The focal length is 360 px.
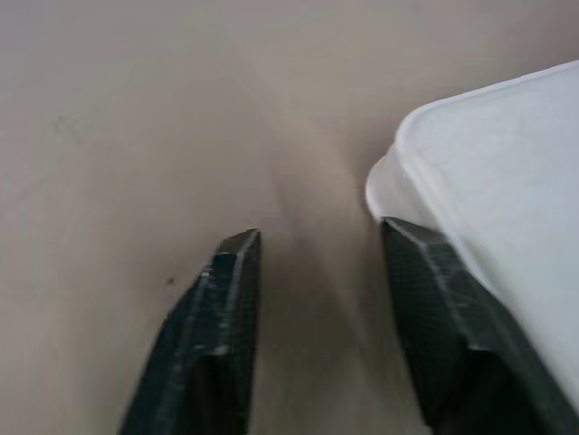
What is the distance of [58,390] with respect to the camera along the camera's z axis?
0.08m

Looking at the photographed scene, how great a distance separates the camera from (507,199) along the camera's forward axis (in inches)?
3.78

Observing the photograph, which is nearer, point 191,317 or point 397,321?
point 191,317

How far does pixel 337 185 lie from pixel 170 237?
0.176 feet

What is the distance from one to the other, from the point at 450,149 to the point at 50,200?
4.73 inches

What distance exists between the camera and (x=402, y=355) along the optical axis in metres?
0.09

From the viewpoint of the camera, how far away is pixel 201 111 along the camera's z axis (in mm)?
125

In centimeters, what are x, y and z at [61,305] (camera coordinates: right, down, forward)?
(-6.0, 2.3, 9.3)

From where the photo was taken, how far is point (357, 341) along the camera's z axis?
9.4 cm

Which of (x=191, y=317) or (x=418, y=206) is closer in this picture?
(x=191, y=317)

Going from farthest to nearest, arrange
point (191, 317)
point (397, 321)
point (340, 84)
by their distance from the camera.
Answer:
point (340, 84), point (397, 321), point (191, 317)

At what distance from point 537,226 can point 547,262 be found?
0.034 feet

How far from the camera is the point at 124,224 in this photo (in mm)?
105

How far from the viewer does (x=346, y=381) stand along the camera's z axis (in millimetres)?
88

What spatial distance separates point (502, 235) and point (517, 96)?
0.05m

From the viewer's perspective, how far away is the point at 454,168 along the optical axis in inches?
3.94

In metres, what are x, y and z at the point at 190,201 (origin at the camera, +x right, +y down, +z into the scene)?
(-0.030, -0.005, 0.109)

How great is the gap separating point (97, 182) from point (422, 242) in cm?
9.7

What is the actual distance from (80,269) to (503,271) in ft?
0.36

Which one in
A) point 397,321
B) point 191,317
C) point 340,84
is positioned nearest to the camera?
point 191,317

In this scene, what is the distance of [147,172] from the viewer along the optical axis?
0.11m

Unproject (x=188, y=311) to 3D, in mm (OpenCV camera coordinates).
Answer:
(-19, 17, 66)
